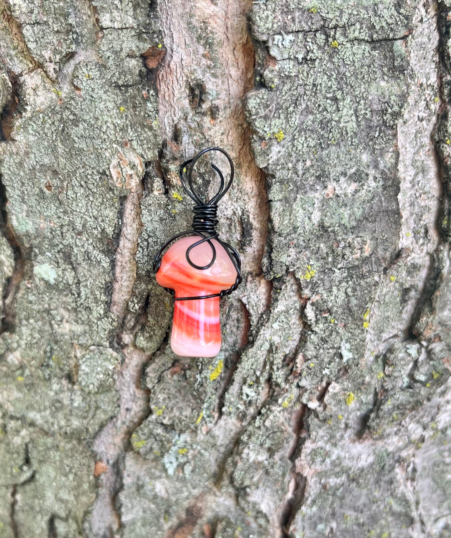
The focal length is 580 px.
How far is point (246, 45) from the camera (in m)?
0.167
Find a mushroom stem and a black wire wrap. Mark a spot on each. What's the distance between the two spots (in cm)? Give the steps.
Mushroom stem: at (196, 327), depth: about 16.4 cm
Black wire wrap: at (204, 224), depth: about 16.5 cm
Gap across the image: about 2.9 cm
Depth gap = 16.5 - 16.4 = 0.1 cm
Straight-line distance = sqrt(gap across the image^2 + depth gap^2) = sqrt(2.9^2 + 0.1^2) = 2.9 cm
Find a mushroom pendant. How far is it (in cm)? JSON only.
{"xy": [198, 271], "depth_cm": 15.8}
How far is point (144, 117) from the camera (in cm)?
16.7
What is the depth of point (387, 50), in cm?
16.7
